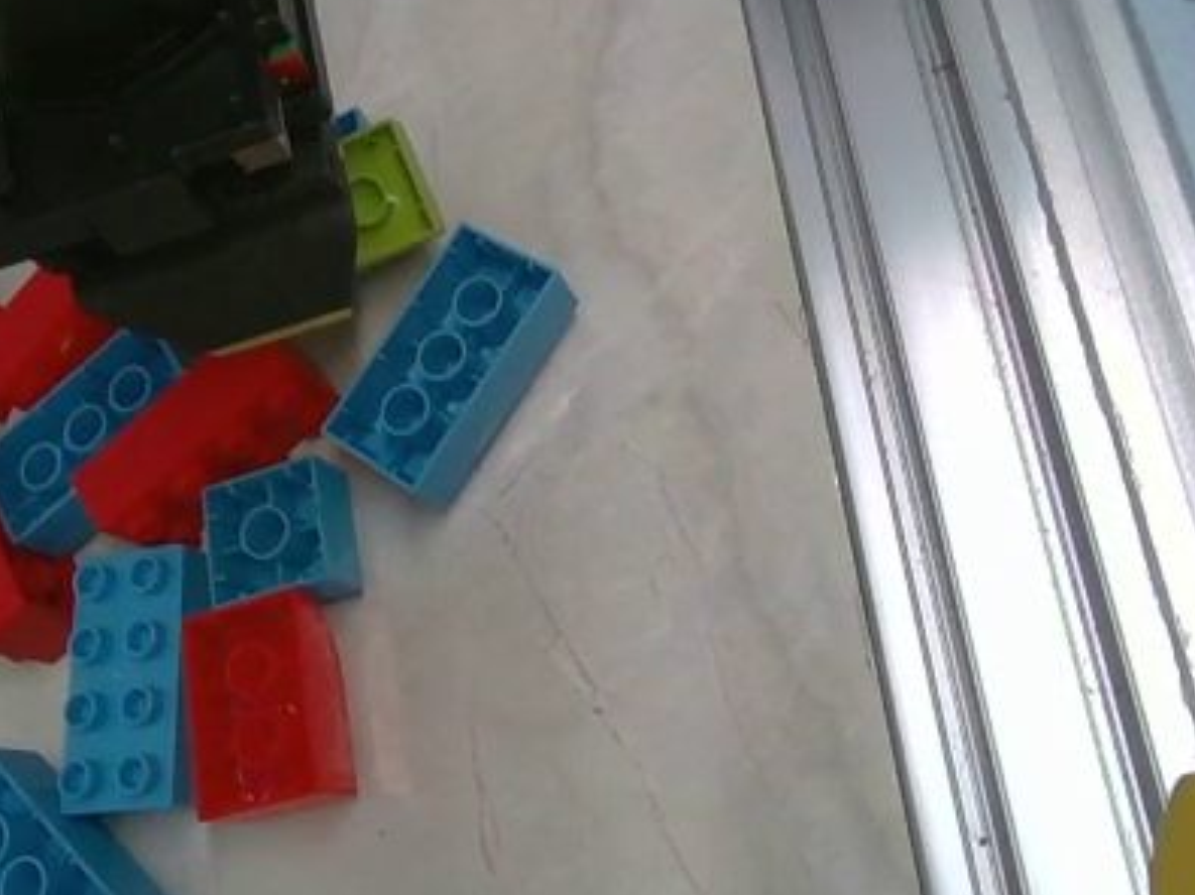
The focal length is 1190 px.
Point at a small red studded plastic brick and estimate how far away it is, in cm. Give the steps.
Location: (261, 660)
Opposite edges: (250, 602), (278, 809)
Size in the image = sqrt((278 - 250)^2 + (809 - 602)^2) = 209 px
Real size: about 4.8 cm
Depth = focal length * real size / size in the image = 1190 * 4.8 / 209 = 27.3 cm
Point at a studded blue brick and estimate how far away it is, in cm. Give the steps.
Location: (28, 464)
Opposite edges: (3, 524), (180, 363)
Size in the image = sqrt((180 - 3)^2 + (524 - 363)^2) = 239 px
Real size: about 6.3 cm
Depth = focal length * real size / size in the image = 1190 * 6.3 / 239 = 31.4 cm
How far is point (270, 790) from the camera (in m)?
0.27
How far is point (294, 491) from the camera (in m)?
0.30
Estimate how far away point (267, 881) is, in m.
0.28
